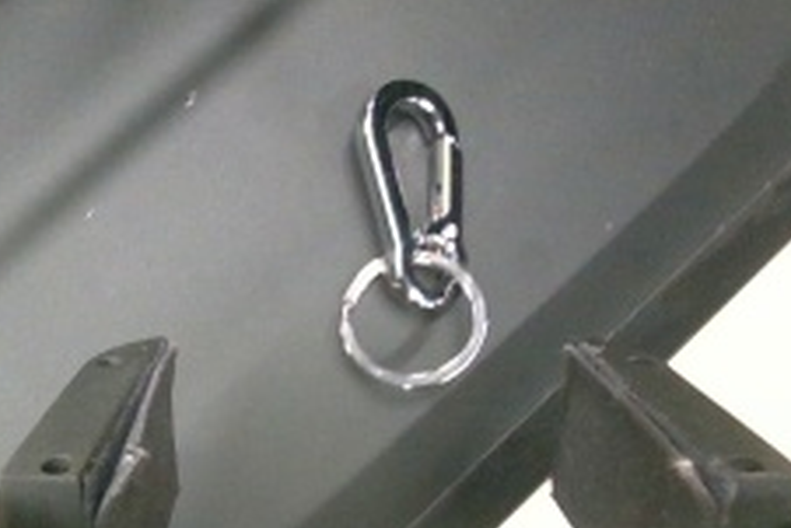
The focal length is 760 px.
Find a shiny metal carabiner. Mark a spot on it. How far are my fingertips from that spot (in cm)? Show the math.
Where the fingertips would meet: pixel (359, 397), depth ≈ 11.4 cm
Shiny metal carabiner: pixel (404, 99), depth ≈ 16.8 cm
Forward = object depth - fingertip depth = 16.8 - 11.4 = 5.4 cm
Right of the fingertips ≈ 1.5 cm
Down from the fingertips ≈ -6.2 cm
Straight-line distance = √(forward² + right² + down²) = √(5.4² + 1.5² + (-6.2)²) = 8.4 cm
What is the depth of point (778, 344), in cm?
17.7
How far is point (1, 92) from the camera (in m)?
0.160
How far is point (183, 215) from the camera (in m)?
0.162
